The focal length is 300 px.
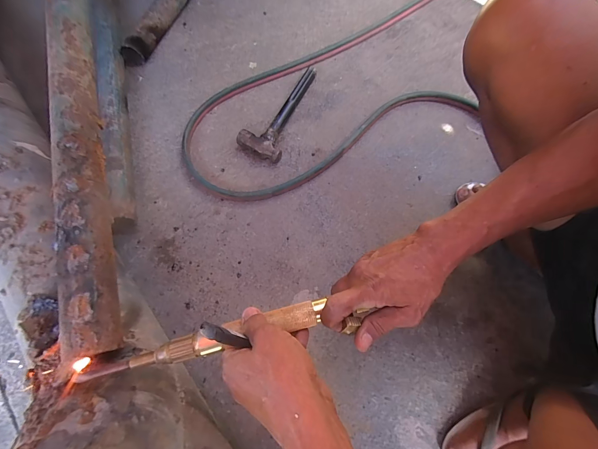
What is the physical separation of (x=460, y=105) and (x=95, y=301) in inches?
31.38

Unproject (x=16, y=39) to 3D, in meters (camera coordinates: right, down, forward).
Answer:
(-0.778, -0.509, 0.819)

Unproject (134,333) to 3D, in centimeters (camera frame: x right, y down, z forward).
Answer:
(-23.6, 15.6, 42.7)

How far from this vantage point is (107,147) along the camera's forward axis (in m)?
0.628

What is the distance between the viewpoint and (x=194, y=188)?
655mm

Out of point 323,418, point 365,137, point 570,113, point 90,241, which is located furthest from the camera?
point 365,137

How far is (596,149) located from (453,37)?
68.0 cm

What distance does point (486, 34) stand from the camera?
0.316 m

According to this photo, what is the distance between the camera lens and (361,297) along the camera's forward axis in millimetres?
298

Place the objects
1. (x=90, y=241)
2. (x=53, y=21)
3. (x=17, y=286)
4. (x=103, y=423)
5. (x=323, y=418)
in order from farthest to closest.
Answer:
1. (x=53, y=21)
2. (x=17, y=286)
3. (x=90, y=241)
4. (x=103, y=423)
5. (x=323, y=418)

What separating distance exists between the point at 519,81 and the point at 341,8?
2.308 ft

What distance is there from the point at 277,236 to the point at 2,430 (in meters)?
0.567

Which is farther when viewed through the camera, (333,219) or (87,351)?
(333,219)

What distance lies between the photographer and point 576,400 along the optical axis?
0.291 metres

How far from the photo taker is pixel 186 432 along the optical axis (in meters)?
0.374

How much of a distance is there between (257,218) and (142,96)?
0.459m

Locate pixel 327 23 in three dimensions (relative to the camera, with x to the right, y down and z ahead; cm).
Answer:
(7.9, -55.6, 82.0)

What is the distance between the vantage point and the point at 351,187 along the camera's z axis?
64.3 centimetres

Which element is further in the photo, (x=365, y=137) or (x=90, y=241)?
(x=365, y=137)

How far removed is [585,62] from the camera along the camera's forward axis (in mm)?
289

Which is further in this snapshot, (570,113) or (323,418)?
(570,113)

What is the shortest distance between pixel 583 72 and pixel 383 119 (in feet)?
1.379

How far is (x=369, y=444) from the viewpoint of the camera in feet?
1.558
